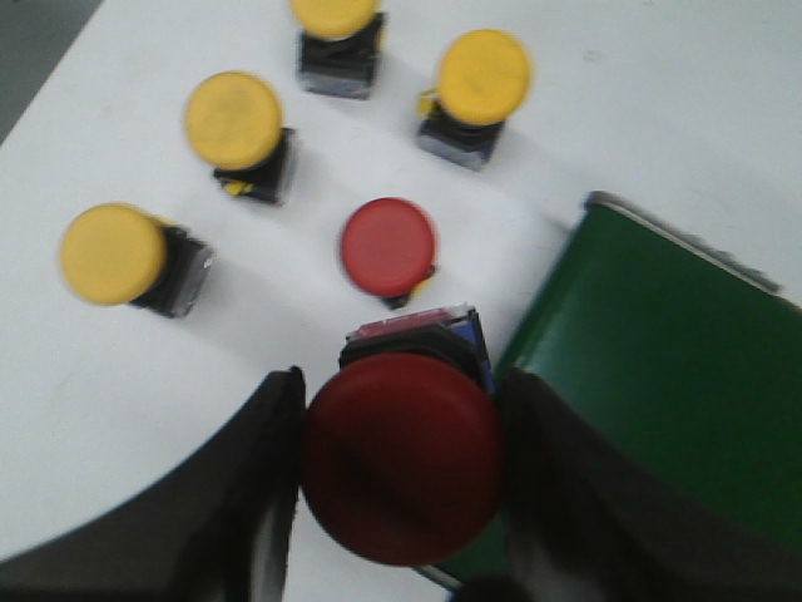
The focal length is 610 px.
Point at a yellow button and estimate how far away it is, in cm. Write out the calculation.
Pixel: (232, 118)
Endpoints: (184, 120), (281, 120)
Size in the image = 281 − 184 = 97 px
True size ≈ 3.7 cm
Distance from the camera = focal length × true size / size in the image = 610 × 3.7 / 97 = 23.3 cm
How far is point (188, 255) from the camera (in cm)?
27.6
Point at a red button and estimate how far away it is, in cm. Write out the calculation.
Pixel: (389, 243)
Endpoints: (388, 198), (388, 296)
Size in the image = 296 − 198 = 98 px
True size ≈ 3.8 cm
Distance from the camera = focal length × true size / size in the image = 610 × 3.8 / 98 = 23.7 cm
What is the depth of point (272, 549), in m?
0.10
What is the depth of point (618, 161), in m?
0.32
